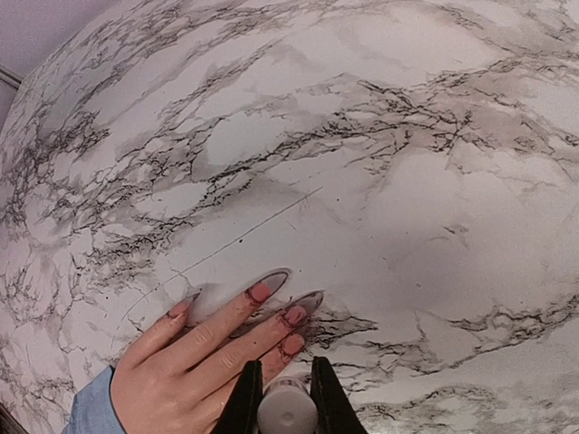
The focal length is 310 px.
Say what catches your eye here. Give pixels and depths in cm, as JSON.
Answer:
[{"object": "pale round cap", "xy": [287, 411], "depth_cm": 6.5}, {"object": "nails", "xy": [291, 316], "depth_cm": 16.3}]

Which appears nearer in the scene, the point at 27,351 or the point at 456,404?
the point at 456,404

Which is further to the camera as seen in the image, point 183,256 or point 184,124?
point 184,124

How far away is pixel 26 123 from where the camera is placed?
17.38 inches

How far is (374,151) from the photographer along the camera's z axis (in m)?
0.180

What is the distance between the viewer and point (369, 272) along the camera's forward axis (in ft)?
0.537

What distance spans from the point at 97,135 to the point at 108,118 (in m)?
0.022

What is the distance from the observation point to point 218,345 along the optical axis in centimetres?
16.8

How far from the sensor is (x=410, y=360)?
5.61 inches

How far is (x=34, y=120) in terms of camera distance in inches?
16.57

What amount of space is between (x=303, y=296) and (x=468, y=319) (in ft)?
0.305

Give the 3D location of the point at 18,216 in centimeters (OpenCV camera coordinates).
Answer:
(-39.5, 0.3, 35.3)

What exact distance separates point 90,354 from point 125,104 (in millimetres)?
256

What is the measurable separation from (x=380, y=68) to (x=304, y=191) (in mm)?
103

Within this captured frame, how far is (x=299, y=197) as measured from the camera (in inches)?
7.50

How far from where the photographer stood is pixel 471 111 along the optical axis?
0.163 metres

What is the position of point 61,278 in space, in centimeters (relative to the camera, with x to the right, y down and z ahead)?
(-23.0, 6.7, 26.6)

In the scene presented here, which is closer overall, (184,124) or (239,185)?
(239,185)
